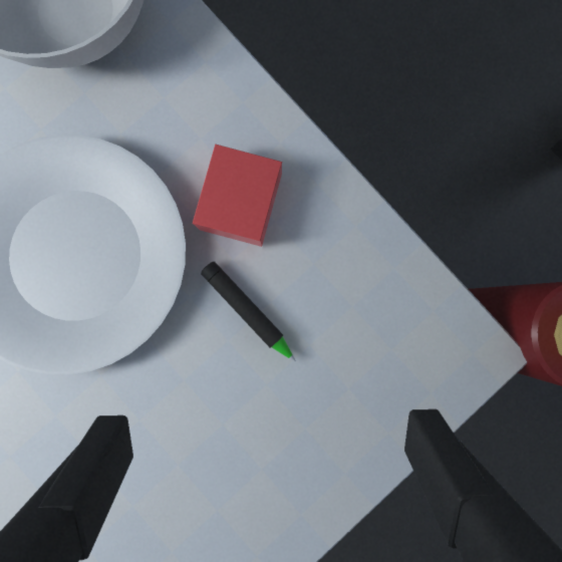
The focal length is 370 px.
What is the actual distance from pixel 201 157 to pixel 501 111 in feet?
4.286

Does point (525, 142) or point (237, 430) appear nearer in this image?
point (237, 430)

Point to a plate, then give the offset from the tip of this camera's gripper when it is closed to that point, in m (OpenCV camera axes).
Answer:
[83, 254], offset (-0.164, -0.062, 0.220)

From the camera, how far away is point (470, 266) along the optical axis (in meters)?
1.214

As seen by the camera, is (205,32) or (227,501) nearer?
(227,501)

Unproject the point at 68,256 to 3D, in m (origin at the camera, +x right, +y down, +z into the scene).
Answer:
(-0.180, -0.021, 0.315)

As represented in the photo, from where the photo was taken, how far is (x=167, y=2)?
0.334 m

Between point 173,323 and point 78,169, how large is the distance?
0.152m

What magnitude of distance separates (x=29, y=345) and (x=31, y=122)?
0.193 meters

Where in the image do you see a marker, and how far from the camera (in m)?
[246, 309], 0.302 m

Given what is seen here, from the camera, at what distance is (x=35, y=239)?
0.316 meters

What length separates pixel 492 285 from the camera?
1.211m

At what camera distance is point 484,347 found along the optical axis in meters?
0.318

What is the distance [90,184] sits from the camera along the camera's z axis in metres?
0.316

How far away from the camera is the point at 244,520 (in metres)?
0.308

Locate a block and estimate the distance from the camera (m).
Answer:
(238, 195), 0.293 m

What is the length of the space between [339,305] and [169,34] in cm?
28.4

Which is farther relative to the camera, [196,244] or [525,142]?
[525,142]

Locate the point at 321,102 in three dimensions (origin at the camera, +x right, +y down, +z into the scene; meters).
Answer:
(0.135, -0.594, 1.242)

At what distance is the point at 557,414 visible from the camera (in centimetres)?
118.9
